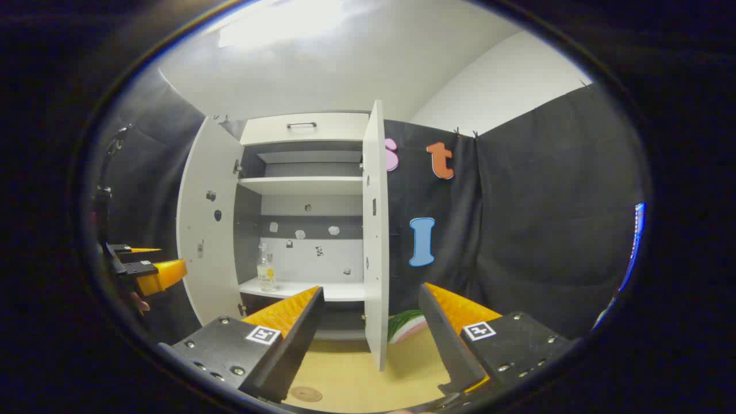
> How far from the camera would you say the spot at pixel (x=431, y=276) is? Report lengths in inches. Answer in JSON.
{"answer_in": 38.6}
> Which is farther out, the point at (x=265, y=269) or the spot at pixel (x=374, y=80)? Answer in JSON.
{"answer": "spot at pixel (x=374, y=80)"}
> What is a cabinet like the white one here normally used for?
It is used for storing things on shelves behind doors.
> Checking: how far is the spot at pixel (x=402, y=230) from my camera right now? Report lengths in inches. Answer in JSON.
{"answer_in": 38.4}
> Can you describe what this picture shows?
A fisheye view past a gripper's black and orange fingers shows a white cabinet with its doors open, beside black curtains decorated with colourful letters.
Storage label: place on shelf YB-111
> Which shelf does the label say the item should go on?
Shelf YB-111
